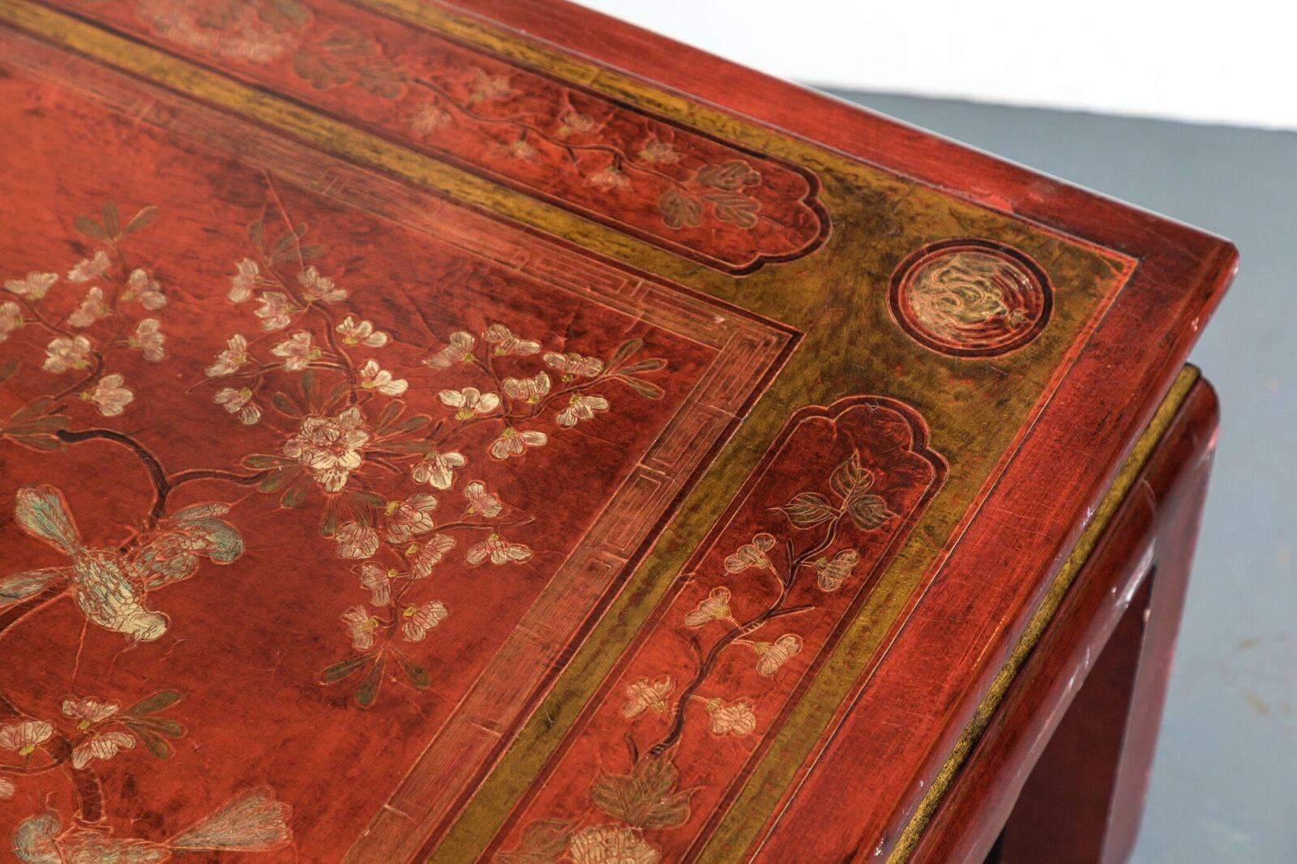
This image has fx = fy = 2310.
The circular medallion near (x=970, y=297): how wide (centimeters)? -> 6.0
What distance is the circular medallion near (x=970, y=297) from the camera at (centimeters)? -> 86.1
